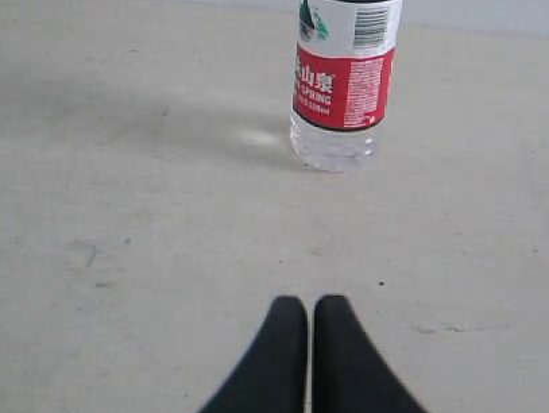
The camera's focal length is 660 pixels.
[INFO] greater camera distance (the spot at pixel x=379, y=390, the spot at pixel x=261, y=246): The spot at pixel x=261, y=246.
[INFO] the spot at pixel x=436, y=53 range from camera: 591 millimetres.
[INFO] measured distance the spot at pixel x=418, y=317 to the spot at pixel x=261, y=246: 99 millimetres.
[INFO] distance the spot at pixel x=127, y=286 to the spot at pixel x=157, y=33: 314 millimetres.
[INFO] the spot at pixel x=127, y=286 distance from viewpoint: 365 millimetres.
[INFO] more remote of the spot at pixel x=157, y=33 and the spot at pixel x=143, y=186: The spot at pixel x=157, y=33.
[INFO] the spot at pixel x=418, y=317 camera range: 350 millimetres.
